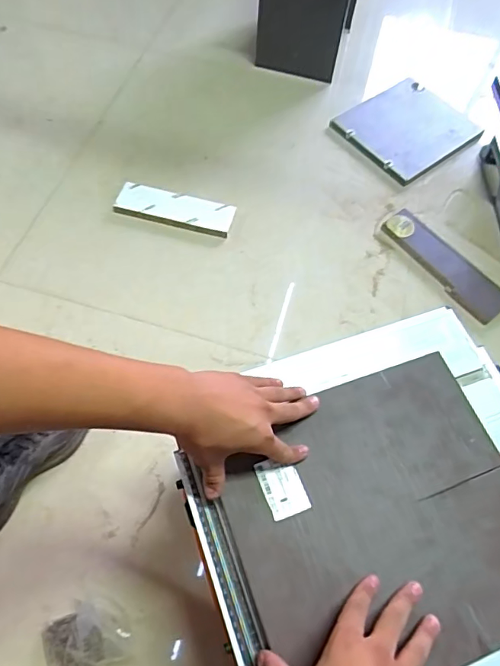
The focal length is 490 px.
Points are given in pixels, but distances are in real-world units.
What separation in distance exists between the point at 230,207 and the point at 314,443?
675mm

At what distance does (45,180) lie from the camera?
1089 millimetres

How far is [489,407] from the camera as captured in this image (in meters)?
0.578

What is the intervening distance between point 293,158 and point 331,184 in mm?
118

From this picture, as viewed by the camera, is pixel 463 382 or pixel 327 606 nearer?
pixel 327 606

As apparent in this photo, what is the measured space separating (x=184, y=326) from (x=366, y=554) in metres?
0.580

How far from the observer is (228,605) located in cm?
47.3

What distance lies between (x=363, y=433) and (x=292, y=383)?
3.77 inches

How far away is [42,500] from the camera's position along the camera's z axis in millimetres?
792

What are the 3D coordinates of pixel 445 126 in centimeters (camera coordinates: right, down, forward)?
(49.1, -51.8, 122.3)

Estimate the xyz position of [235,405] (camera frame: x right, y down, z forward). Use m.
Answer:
(-0.014, 0.066, 0.445)

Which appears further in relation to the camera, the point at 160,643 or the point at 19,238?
the point at 19,238

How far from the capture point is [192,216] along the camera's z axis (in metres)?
1.052

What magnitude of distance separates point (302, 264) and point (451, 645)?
0.716 m

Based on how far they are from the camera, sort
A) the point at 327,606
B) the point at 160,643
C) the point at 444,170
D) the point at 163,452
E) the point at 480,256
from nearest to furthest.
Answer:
1. the point at 327,606
2. the point at 160,643
3. the point at 163,452
4. the point at 480,256
5. the point at 444,170

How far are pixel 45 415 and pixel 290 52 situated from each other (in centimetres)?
125.2

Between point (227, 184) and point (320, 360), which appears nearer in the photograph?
point (320, 360)

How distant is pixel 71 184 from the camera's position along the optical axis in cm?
109.1

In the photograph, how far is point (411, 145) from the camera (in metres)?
1.206

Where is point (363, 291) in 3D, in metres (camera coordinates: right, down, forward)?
(0.234, -0.085, 1.001)

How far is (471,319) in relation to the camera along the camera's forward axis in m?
0.979

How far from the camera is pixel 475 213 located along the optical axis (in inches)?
44.13

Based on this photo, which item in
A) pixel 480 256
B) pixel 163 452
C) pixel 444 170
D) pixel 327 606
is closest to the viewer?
pixel 327 606
